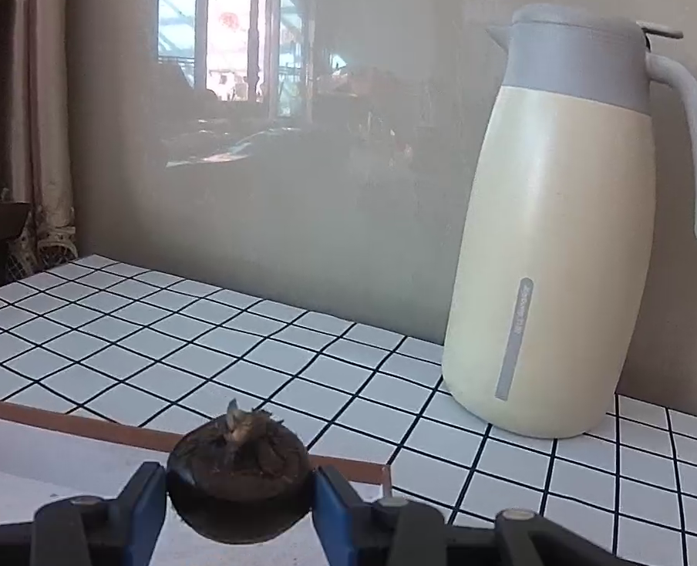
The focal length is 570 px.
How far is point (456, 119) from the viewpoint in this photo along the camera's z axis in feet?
1.60

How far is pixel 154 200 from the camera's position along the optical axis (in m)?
0.64

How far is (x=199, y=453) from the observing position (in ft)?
0.45

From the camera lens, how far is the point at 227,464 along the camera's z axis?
13.2cm

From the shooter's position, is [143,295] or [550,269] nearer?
[550,269]

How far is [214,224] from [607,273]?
1.369 feet

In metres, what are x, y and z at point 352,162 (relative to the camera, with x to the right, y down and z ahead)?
(0.006, -0.113, 0.535)

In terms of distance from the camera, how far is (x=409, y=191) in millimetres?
521

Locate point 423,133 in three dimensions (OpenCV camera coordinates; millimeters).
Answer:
(70, -133, 502)

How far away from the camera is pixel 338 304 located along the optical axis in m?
0.58

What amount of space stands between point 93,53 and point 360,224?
0.40m

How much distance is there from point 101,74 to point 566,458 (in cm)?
63.4

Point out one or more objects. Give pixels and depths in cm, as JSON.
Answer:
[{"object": "dark mangosteen", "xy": [240, 485], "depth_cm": 12.7}, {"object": "checked table", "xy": [176, 325], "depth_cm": 48.2}, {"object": "cream thermos jug", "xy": [574, 219], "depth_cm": 33.1}]

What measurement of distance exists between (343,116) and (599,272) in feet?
0.94

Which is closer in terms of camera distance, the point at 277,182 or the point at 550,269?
the point at 550,269

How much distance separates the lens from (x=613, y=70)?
1.014 ft

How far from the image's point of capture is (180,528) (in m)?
0.25

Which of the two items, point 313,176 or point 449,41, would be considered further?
point 313,176
